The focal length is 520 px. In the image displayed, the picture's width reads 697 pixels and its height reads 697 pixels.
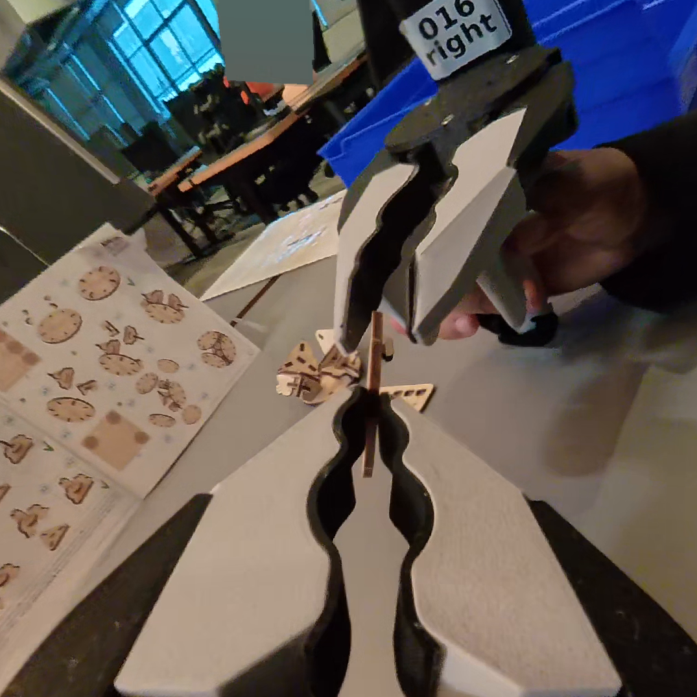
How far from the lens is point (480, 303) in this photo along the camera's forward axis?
0.789 feet

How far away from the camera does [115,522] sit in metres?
0.39

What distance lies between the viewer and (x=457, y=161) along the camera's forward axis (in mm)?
201

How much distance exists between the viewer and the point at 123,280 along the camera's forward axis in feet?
1.60

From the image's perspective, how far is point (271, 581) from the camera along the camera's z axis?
0.07 m

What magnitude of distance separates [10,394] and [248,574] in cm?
40.0

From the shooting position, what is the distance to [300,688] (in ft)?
0.20

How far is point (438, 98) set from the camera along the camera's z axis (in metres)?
0.26

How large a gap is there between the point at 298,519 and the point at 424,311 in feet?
0.28

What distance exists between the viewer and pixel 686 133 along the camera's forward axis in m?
0.24

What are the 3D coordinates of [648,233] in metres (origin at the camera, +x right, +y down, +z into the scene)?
(0.140, -0.051, 0.250)

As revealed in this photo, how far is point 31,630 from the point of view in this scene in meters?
0.33

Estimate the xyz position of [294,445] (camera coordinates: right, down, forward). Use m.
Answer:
(-0.011, 0.022, 0.110)

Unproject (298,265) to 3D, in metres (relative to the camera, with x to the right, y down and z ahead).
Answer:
(-0.057, -0.091, 0.672)
